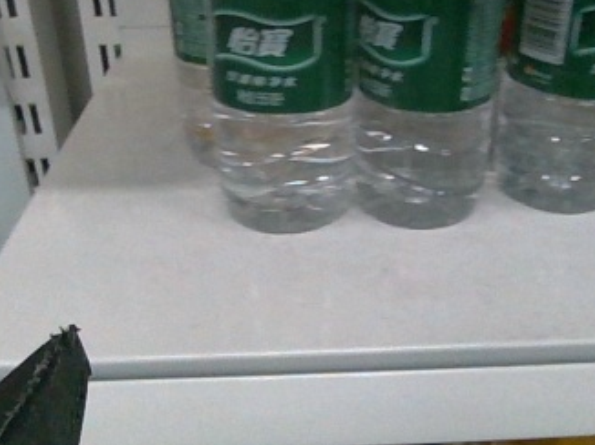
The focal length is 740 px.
The bottles at 285,17 are positioned to the gripper's left.
The forward distance from the fingertips along the gripper's axis to the bottles at 285,17 is 21.0 cm.
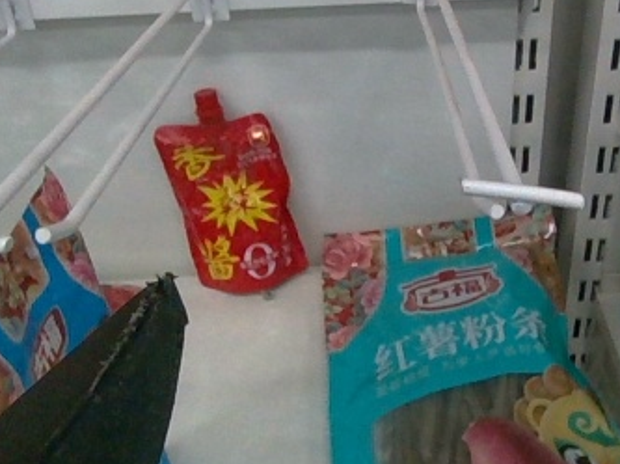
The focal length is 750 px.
The forward distance from the fingertips along the gripper's axis to the teal noodle packet at 458,405 is 25.2 cm.
